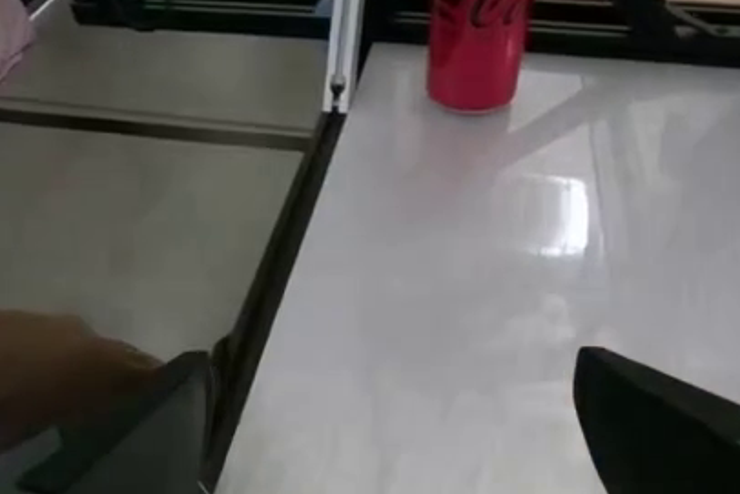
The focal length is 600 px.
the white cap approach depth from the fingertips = White cap not visible.
